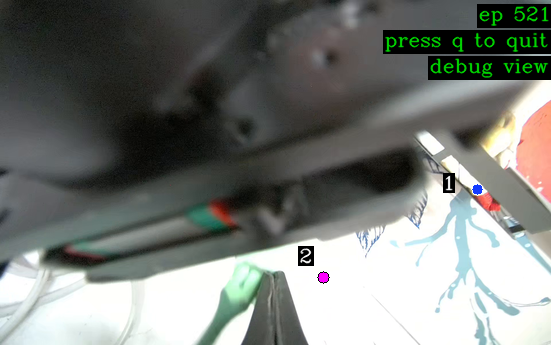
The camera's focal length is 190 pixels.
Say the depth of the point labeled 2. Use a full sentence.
Relative to the camera, the point labeled 2 sits at a depth of 44.6 cm.
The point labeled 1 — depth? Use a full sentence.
The depth of the point labeled 1 is 33.0 cm.
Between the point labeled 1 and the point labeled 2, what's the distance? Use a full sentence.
distance from the point labeled 1 to the point labeled 2 is roughly 33.1 cm
